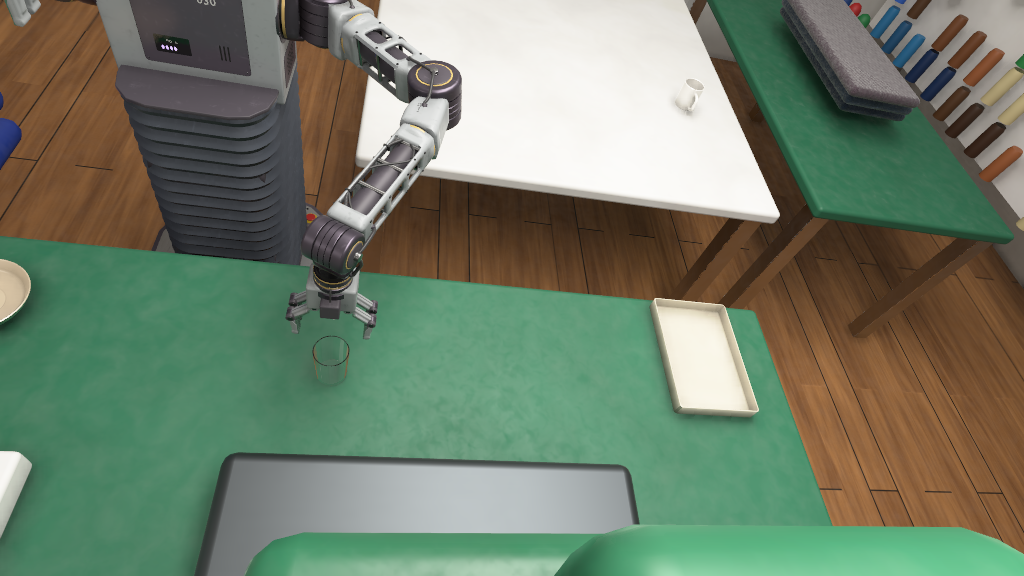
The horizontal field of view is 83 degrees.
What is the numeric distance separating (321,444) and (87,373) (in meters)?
0.446

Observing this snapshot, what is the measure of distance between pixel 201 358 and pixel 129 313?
178mm

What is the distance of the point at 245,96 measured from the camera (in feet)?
4.209

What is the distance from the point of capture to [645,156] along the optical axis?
1.911 m

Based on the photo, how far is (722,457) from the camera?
1.284 m

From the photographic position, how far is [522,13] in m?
2.279

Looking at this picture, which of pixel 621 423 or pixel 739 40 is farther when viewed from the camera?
pixel 739 40

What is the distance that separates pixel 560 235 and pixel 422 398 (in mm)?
1608

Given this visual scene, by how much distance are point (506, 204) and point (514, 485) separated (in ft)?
6.045

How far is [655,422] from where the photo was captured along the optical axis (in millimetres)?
1297

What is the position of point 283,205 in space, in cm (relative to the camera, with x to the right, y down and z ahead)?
(-62.0, -22.4, 158.3)

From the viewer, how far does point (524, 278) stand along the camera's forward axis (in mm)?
2481

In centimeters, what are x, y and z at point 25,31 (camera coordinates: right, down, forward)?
(-221.6, -116.8, 265.8)

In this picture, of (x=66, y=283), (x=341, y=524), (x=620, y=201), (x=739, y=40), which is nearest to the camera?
(x=341, y=524)

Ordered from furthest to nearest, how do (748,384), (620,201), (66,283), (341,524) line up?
(620,201)
(748,384)
(66,283)
(341,524)

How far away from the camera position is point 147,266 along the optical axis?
48.52 inches

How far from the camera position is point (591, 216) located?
2810 mm

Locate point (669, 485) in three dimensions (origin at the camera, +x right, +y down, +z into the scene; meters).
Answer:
(0.328, 0.411, 1.215)

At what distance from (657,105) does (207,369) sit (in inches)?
66.83

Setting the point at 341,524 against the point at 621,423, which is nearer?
the point at 341,524

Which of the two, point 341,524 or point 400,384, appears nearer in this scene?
point 341,524

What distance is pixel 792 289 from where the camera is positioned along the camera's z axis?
283.7 centimetres

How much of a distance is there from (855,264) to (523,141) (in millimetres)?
2198
